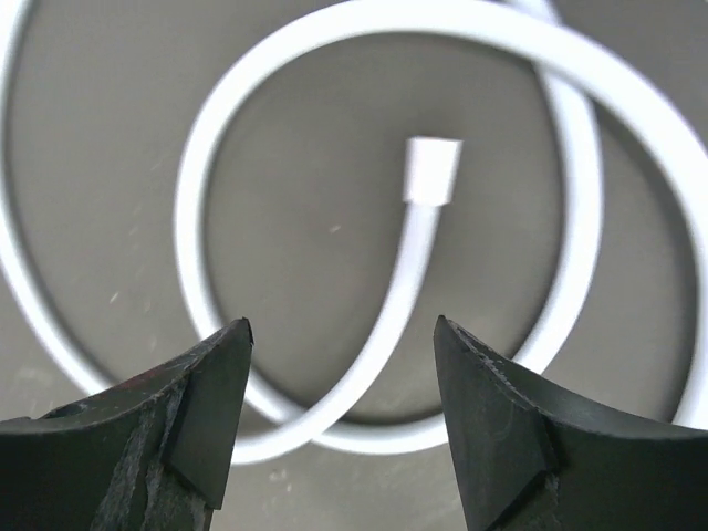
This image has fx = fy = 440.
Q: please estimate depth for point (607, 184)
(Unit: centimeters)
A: 18.1
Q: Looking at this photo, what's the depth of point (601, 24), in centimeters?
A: 17.3
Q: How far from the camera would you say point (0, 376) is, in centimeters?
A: 35.3
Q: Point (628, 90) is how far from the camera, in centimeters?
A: 15.9
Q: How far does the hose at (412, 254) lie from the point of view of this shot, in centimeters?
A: 20.4
